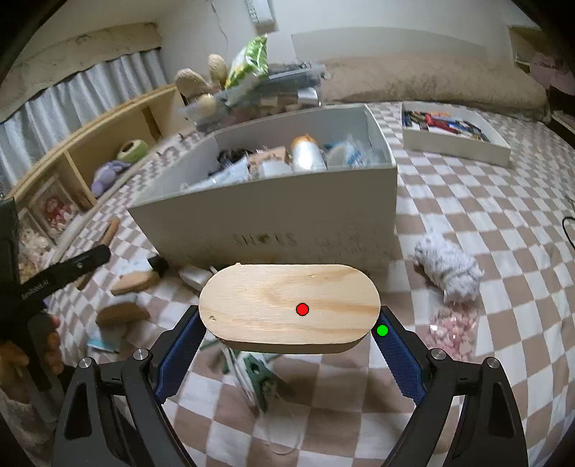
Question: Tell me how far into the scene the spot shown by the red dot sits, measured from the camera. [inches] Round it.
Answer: 4

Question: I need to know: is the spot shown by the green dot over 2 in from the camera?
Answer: Yes.

